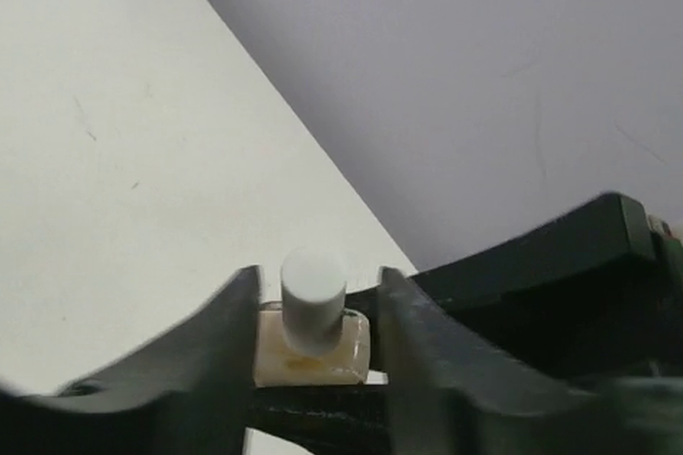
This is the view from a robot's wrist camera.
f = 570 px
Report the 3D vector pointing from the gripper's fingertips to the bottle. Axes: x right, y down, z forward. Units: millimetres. (-1, 15, -5)
